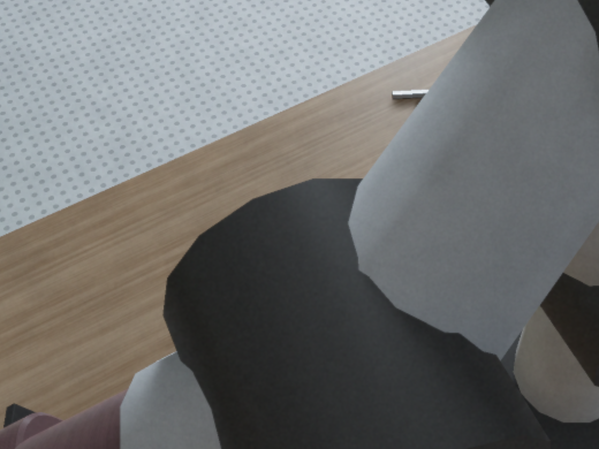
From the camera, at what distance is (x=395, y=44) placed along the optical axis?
214.8cm

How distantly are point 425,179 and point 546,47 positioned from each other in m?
0.057

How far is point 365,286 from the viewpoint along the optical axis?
27.6 cm

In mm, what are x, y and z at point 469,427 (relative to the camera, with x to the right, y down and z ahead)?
(47, 57, 249)

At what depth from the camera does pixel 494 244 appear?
0.274 meters

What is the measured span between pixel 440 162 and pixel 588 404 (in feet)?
1.090

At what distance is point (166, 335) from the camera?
2.191 ft

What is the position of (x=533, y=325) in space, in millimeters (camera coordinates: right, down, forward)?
(142, 61, 538)

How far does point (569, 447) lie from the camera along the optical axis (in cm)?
56.5

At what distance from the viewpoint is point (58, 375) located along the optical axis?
0.652 m

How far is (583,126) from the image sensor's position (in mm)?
276

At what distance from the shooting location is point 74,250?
0.717 meters

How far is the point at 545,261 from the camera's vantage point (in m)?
0.282

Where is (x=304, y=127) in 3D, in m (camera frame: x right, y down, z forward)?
(0.005, -0.085, 0.788)
